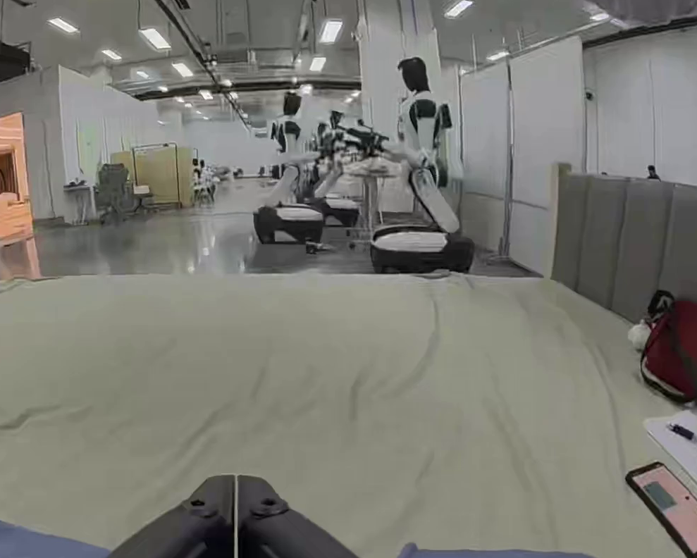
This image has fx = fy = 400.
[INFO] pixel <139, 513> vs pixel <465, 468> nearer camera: pixel <139, 513>
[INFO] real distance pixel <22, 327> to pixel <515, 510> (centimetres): 97.3
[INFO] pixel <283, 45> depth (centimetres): 796.9
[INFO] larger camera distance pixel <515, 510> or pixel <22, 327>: pixel <22, 327>
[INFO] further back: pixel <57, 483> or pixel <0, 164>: pixel <0, 164>
